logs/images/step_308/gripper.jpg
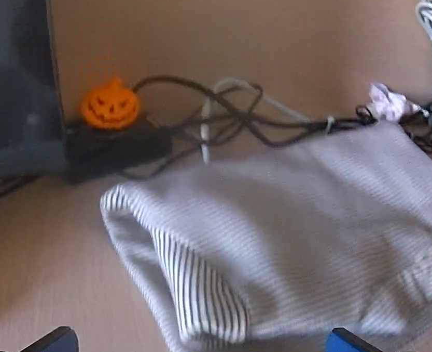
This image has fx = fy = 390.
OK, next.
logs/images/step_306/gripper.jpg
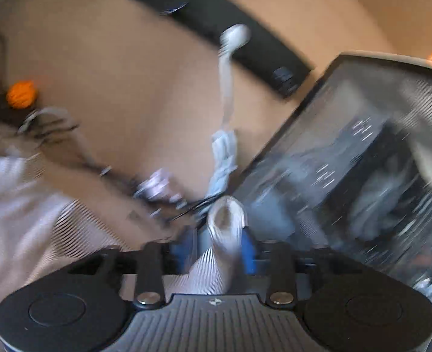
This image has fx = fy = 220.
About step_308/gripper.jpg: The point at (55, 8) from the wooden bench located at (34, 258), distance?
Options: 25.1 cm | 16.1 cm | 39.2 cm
25.1 cm
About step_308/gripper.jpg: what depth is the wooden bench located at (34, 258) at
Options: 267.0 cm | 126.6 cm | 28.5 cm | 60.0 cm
28.5 cm
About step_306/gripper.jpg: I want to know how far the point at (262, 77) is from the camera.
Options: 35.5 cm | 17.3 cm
35.5 cm
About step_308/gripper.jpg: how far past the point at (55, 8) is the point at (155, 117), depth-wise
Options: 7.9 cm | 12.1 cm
7.9 cm
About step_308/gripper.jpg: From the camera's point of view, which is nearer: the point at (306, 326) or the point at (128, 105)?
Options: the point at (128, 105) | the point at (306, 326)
the point at (306, 326)
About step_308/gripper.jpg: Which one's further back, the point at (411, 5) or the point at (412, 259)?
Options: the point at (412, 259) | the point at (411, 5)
the point at (411, 5)
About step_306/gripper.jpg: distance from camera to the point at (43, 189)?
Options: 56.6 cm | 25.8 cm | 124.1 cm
25.8 cm
